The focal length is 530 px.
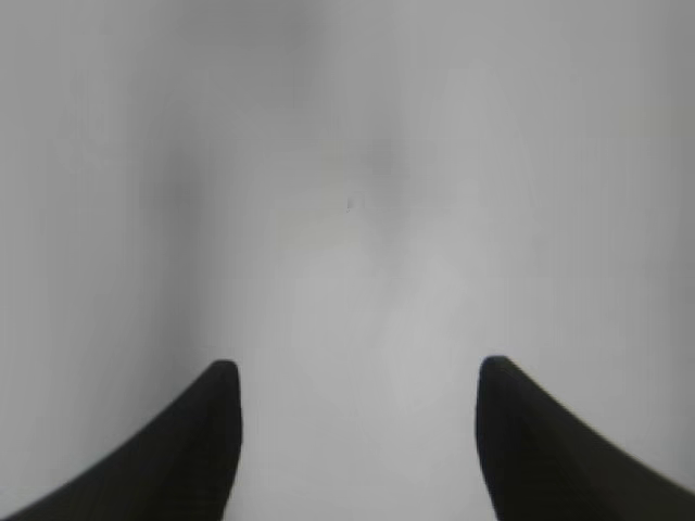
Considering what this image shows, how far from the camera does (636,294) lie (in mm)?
283

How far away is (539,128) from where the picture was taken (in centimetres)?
27.8

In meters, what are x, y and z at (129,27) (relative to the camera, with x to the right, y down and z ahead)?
(-0.115, -0.113, 0.284)

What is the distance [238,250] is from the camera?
292 mm

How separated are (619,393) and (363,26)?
0.237m

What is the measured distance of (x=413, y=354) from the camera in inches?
11.52

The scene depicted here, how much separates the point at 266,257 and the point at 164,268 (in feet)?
0.187

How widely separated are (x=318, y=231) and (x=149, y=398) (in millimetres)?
135

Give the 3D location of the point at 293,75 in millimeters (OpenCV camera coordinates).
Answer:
(-28, -88, 282)

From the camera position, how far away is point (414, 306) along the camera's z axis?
0.290 metres

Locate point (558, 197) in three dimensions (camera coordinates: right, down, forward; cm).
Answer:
(11.0, -2.4, 28.1)

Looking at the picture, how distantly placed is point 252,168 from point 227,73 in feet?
0.169

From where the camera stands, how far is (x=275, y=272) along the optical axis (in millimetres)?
293

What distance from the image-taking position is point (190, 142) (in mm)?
288

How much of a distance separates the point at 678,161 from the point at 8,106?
354 mm

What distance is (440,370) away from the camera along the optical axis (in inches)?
11.52

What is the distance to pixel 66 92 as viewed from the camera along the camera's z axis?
289 millimetres

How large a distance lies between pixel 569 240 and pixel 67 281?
0.274 metres
